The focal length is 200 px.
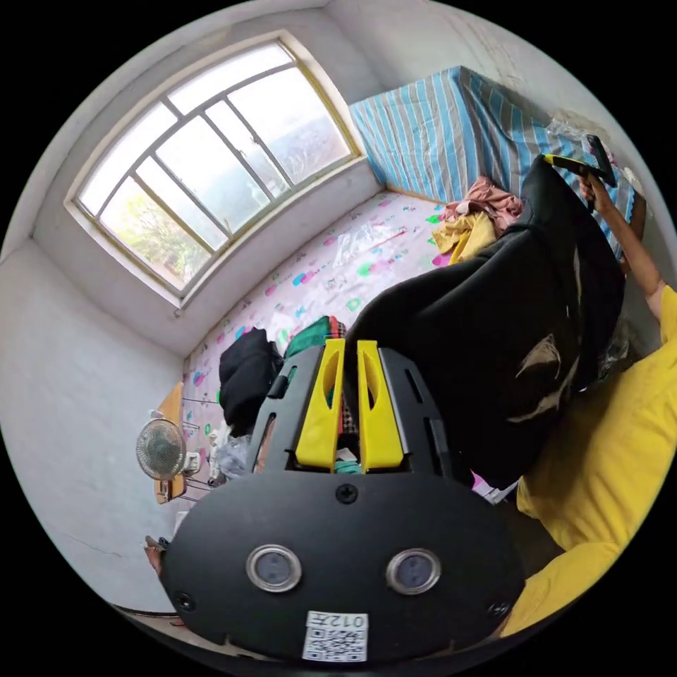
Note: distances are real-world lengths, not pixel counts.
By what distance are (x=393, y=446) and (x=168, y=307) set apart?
2.40m

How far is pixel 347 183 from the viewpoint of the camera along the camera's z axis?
163.7cm

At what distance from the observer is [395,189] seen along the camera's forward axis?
1638 millimetres

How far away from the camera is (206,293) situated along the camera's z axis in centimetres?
171.5

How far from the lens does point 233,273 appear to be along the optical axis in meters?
1.75

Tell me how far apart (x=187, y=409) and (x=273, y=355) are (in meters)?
1.24

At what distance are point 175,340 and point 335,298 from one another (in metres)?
2.00

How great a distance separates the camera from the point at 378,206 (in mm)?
1691

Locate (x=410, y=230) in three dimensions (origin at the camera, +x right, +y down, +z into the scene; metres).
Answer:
(0.494, -0.827, 1.254)

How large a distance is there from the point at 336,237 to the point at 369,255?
1.918 feet

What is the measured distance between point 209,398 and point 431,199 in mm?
2500

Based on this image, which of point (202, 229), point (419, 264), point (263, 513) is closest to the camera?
point (263, 513)

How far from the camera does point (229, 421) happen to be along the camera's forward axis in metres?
0.95

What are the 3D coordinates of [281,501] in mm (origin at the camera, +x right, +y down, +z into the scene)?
(-17, 44, 44)

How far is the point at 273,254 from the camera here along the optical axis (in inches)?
71.70

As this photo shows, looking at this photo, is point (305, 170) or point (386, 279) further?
point (305, 170)

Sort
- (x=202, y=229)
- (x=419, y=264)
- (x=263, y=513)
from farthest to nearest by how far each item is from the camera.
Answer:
(x=202, y=229), (x=419, y=264), (x=263, y=513)

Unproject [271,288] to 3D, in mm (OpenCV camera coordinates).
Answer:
(-664, -529, 1734)

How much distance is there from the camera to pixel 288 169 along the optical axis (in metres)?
1.46

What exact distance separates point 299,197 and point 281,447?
6.932 ft

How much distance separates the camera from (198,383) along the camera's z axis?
1594mm

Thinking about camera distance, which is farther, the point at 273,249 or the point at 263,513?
the point at 273,249

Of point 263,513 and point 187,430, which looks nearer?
point 263,513
